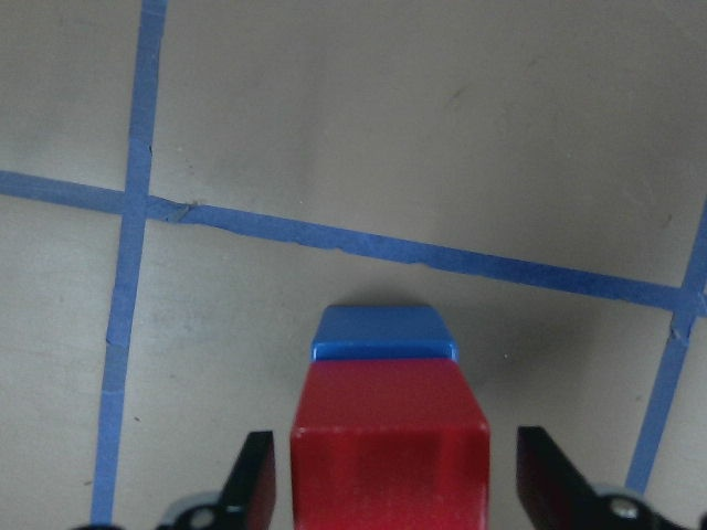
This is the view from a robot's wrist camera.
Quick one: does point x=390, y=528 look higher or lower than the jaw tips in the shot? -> lower
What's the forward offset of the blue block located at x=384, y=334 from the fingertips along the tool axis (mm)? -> 24 mm
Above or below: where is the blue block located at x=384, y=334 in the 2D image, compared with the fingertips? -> above
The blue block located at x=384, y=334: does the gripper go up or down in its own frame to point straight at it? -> up
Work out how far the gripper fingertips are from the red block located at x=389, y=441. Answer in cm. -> 3.4 cm
